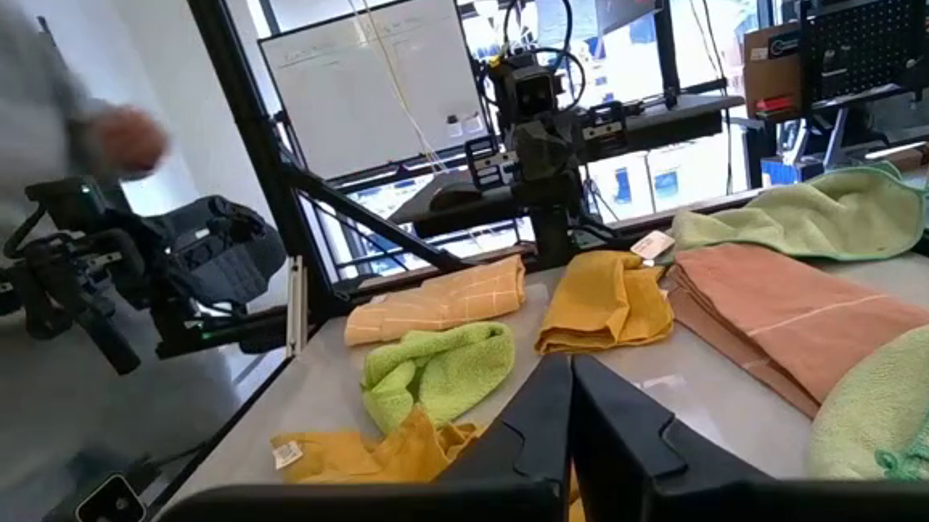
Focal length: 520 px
The gripper tips — how far from the yellow towel at pixel (341, 460)? Use a full sentence. Measured from the fingertips, the yellow towel at pixel (341, 460) is 32.8 centimeters away.
After going 9 centimeters forward, am I still short of the fluffy green towel at pixel (923, 418)? Yes
Left of the end effector or right of it, where's the fluffy green towel at pixel (923, 418)? Use a full sentence. To grasp the fluffy green towel at pixel (923, 418), the jaws have to slide right.
In the wrist cam view, is the fluffy green towel at pixel (923, 418) up or down from where the gripper points, and by how much? Use a full sentence. The up/down move of the end effector in its own frame that lines it up with the fluffy green towel at pixel (923, 418) is 10.9 centimeters down.
